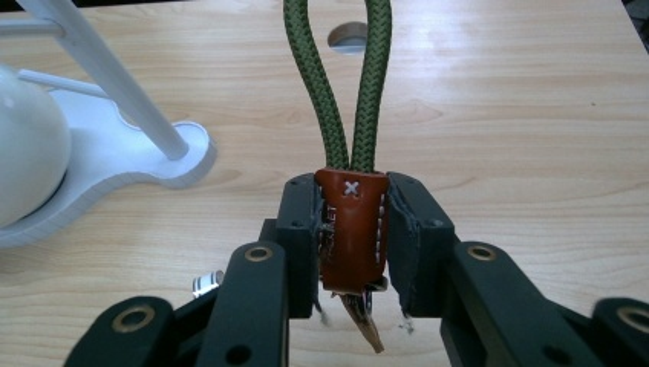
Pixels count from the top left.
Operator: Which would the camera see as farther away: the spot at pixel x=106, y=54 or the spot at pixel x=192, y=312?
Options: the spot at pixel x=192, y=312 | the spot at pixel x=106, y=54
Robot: the spot at pixel x=106, y=54
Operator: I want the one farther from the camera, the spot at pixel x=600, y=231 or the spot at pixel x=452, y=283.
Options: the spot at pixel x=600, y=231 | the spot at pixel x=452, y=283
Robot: the spot at pixel x=600, y=231
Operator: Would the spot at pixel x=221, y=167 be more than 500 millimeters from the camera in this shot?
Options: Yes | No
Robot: No
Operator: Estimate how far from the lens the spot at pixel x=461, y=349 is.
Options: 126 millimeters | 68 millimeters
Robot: 68 millimeters
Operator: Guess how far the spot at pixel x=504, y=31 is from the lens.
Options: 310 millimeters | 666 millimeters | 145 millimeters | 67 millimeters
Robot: 310 millimeters
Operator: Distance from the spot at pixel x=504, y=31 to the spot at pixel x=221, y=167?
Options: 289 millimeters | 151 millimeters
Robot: 289 millimeters
